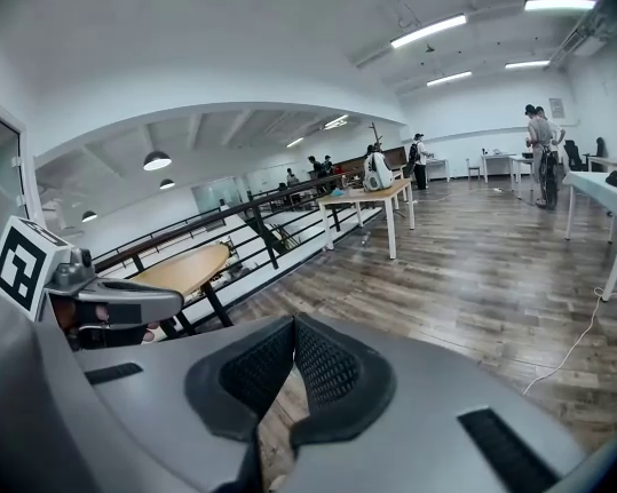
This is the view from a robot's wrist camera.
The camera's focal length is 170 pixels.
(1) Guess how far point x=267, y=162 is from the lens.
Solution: 6.44m.
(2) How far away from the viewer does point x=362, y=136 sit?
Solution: 5.46m.
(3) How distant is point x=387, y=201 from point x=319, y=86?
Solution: 2.38m.
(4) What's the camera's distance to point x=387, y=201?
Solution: 1.68m.
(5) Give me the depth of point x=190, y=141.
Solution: 4.52m.
